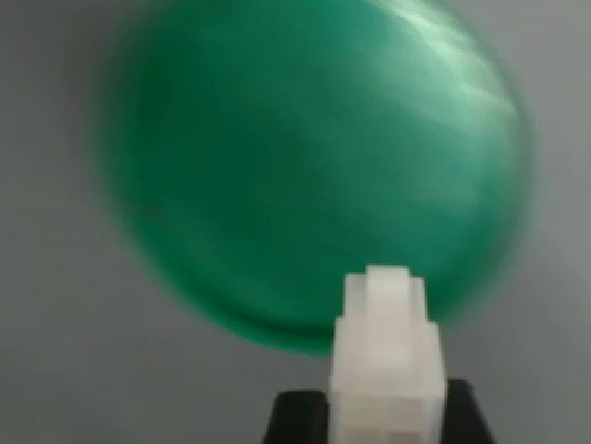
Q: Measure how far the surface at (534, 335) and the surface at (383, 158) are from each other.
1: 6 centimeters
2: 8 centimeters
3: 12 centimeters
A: 1
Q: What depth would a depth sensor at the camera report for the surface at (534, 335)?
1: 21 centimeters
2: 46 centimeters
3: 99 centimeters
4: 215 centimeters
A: 1
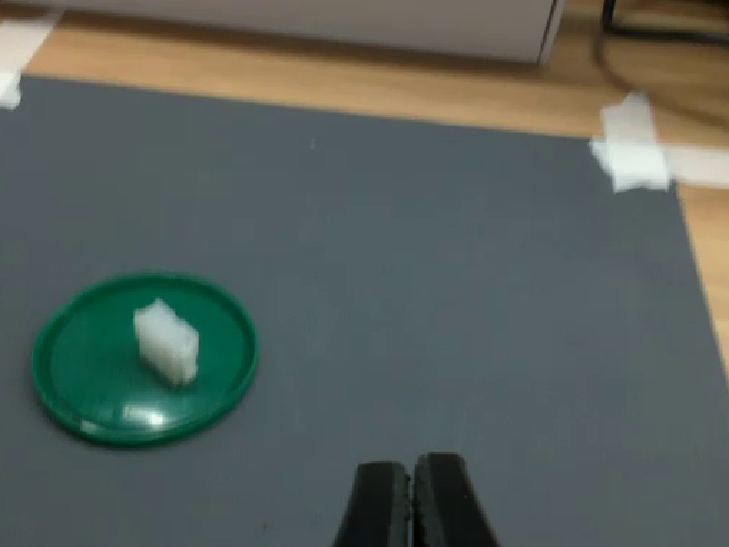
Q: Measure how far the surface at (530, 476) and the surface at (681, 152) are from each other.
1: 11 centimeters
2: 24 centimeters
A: 2
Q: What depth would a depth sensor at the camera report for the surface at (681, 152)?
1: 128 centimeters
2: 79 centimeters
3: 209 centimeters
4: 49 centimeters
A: 4
